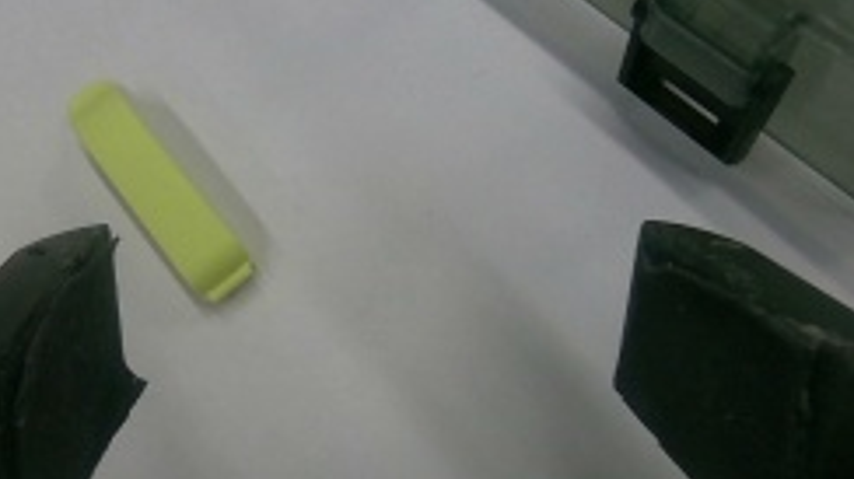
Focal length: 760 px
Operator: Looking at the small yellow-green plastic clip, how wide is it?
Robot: Approximately 0.5 in.
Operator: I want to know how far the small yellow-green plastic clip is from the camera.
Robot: Approximately 5.9 in.
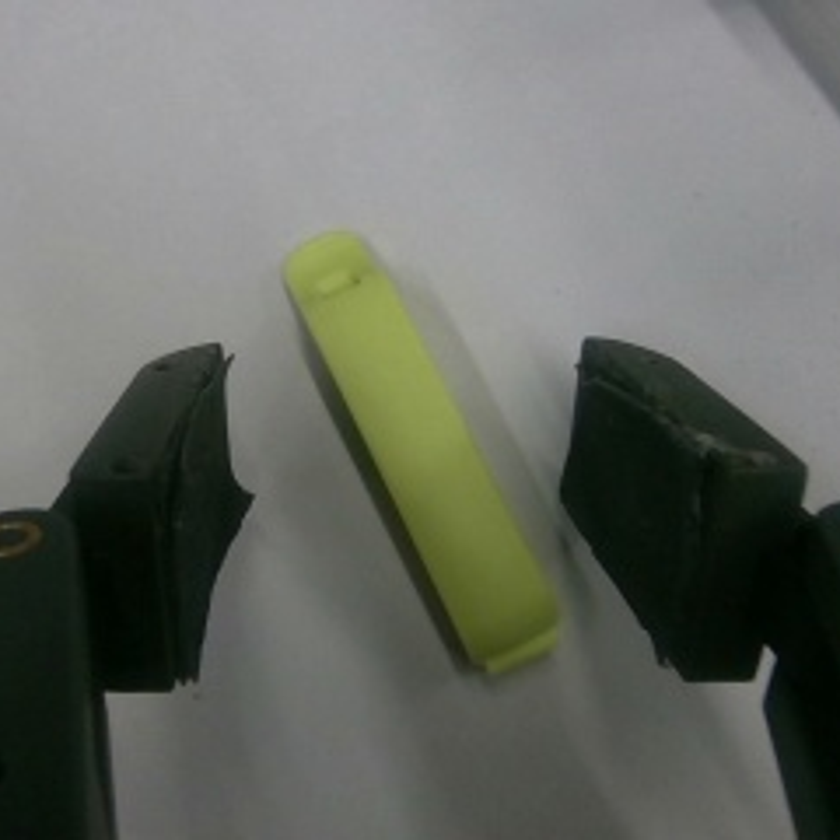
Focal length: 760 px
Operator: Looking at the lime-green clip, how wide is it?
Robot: Approximately 0.5 in.
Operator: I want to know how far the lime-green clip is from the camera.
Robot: Approximately 3.8 in.
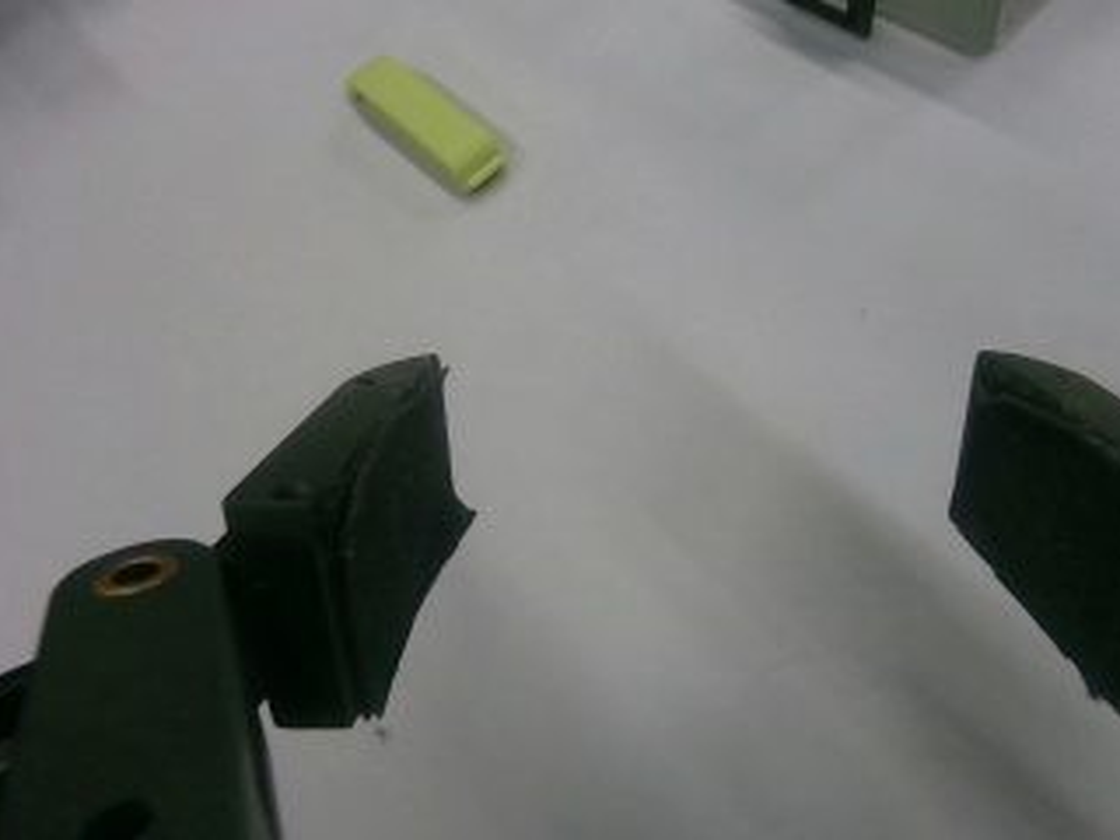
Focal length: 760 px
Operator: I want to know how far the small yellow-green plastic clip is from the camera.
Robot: Approximately 7.7 in.
